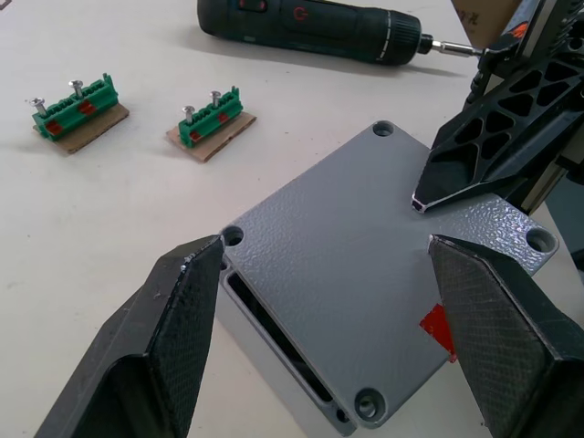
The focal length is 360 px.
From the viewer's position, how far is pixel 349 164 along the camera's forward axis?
0.430ft

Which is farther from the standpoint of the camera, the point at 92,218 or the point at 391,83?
the point at 391,83

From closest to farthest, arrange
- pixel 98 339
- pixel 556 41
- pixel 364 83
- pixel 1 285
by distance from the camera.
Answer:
pixel 98 339 < pixel 556 41 < pixel 1 285 < pixel 364 83

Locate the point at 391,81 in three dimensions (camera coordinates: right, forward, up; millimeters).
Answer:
(79, 286, 108)

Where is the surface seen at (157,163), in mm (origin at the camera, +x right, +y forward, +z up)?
(-76, 202, 30)

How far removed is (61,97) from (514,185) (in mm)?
245

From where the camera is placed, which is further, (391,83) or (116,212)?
(391,83)

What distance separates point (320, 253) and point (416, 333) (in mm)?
35

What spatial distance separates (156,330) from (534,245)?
0.112 metres

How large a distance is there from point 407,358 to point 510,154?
7.2cm

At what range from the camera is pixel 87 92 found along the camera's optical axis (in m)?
0.201

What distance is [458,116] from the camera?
13.3 cm

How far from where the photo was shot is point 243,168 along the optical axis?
210 mm

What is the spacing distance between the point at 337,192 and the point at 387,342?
5.1 cm

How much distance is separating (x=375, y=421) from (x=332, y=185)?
7.2 cm

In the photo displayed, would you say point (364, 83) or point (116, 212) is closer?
point (116, 212)

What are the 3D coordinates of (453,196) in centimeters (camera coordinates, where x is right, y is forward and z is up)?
(5.2, 11.5, 0.6)

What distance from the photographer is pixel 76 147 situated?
19.4cm

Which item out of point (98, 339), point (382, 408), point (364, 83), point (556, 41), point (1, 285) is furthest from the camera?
point (364, 83)

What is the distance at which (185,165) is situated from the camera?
0.671 ft

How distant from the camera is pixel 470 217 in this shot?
115mm

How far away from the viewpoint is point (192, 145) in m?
0.207

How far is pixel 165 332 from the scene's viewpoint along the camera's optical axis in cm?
6.1
